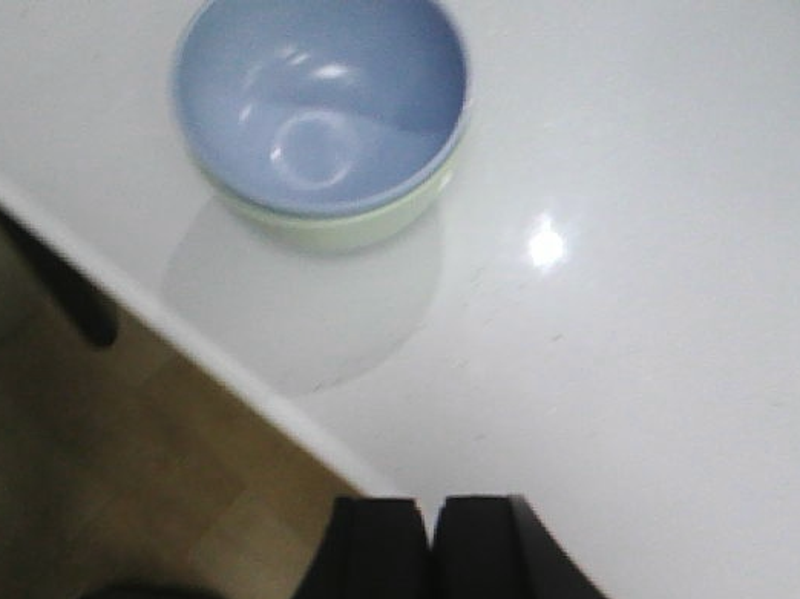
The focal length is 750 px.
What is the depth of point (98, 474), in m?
1.159
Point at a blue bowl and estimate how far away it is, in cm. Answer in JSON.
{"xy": [321, 108], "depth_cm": 40.0}
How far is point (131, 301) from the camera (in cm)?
38.5
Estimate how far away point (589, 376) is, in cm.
35.9
